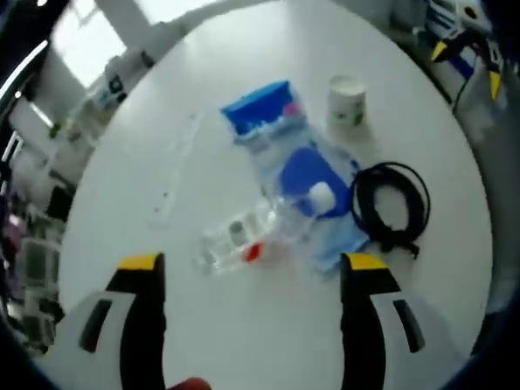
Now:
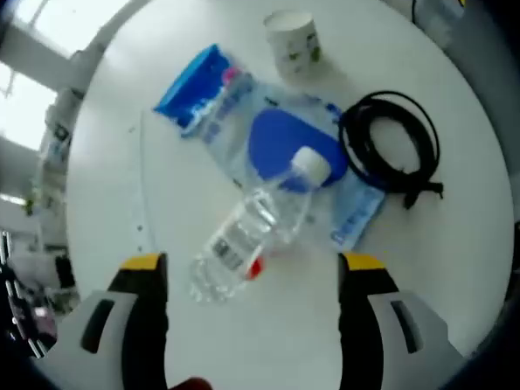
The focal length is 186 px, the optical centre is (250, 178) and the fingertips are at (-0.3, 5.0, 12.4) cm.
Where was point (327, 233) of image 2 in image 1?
[314, 253]
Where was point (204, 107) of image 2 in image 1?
[261, 127]
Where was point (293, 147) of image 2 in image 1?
[315, 180]
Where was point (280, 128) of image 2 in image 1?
[310, 164]
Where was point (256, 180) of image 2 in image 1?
[278, 194]
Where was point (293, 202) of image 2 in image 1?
[297, 220]
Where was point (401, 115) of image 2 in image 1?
[406, 187]
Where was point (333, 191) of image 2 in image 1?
[331, 223]
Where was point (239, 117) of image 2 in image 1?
[285, 145]
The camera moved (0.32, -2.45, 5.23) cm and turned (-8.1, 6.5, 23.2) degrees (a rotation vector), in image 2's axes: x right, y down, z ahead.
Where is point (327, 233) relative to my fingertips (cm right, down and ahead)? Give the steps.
In image 1: (314, 253)
Lens distortion: significant, but it mostly cancels in the depth
Without the rotation = (314, 253) rotated by (8.1, -6.5, -23.2) degrees = (307, 198)
Shift in y = 198 - 233 = -35 px
Pixels from centre = 198 - 178 = 20 px
Depth = (focal length * move down - pixels from centre * move ahead) / shift = (186 * (-2.45) - 20 * 5.23) / (-35) = (-455.7 - 104.6) / (-35) = -560.3 / (-35) = 16.0 cm
Right of the camera: about 7.2 cm
Down from the camera: about 5.2 cm
From the fingertips = (right, down, depth) - fingertips = (7.2, 5.2, 16.0) - (-0.3, 5.0, 12.4) = (7.5, 0.2, 3.6) cm
Is that point where the fingertips would close? no
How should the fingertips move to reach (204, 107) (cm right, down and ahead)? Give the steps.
In image 1: (261, 127)
Lens distortion: small
Without the rotation = (261, 127) rotated by (8.1, -6.5, -23.2) degrees = (213, 102)
Shift in x = 213 - 204 = 9 px, too small to triangulate
Estimated depth: about 23.6 cm
Right of the camera: about -6.3 cm
Down from the camera: about -9.6 cm
From the fingertips = (right, down, depth) - fingertips = (-6.3, -9.6, 23.6) - (-0.3, 5.0, 12.4) = (-6.0, -14.6, 11.2) cm
Is that point where the fingertips would close? no
